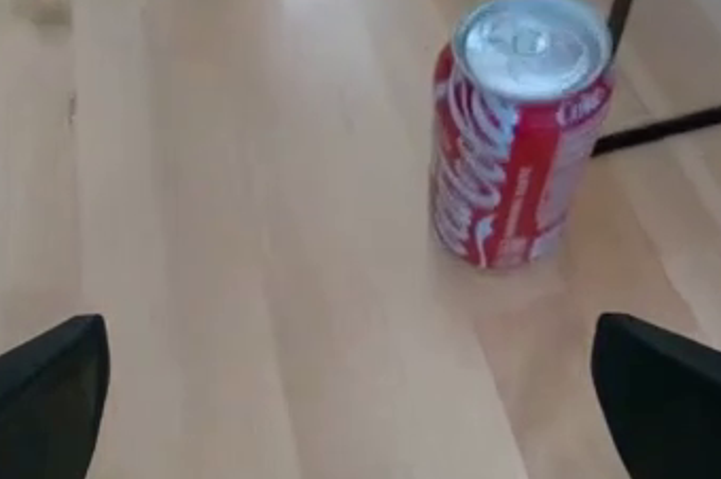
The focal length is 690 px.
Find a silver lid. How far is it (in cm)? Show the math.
Pixel: (533, 39)
Endpoints: (454, 45), (609, 45)
Size in pixels = 609 − 454 = 155 px
True size ≈ 5.3 cm
Depth = focal length × true size / size in pixels = 690 × 5.3 / 155 = 23.6 cm
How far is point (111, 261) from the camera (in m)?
0.372
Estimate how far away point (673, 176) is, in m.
0.349
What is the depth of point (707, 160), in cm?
35.1
